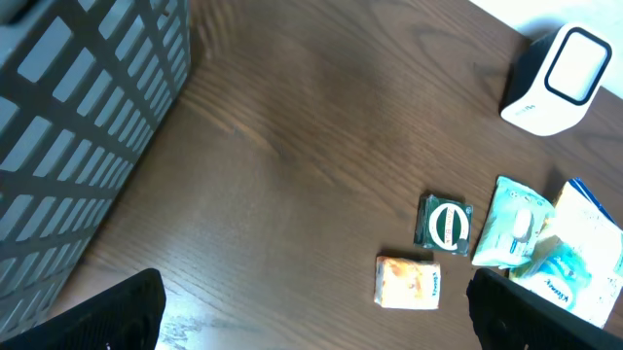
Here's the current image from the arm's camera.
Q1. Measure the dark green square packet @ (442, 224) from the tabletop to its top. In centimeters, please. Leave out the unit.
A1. 2.5

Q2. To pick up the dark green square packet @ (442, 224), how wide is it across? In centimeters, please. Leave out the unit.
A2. 6.5

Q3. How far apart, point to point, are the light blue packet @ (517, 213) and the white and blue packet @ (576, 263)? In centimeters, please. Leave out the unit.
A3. 8.2

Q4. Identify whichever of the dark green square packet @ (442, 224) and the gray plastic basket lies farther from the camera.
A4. dark green square packet

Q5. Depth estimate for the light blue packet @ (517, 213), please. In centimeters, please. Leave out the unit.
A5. 39.6

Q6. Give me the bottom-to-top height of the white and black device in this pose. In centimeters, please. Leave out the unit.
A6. 8.6

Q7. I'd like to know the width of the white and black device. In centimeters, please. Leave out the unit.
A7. 11.0

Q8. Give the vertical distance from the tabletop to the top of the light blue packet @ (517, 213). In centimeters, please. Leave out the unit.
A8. 4.2

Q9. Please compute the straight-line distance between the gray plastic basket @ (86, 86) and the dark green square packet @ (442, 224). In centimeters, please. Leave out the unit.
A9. 36.7

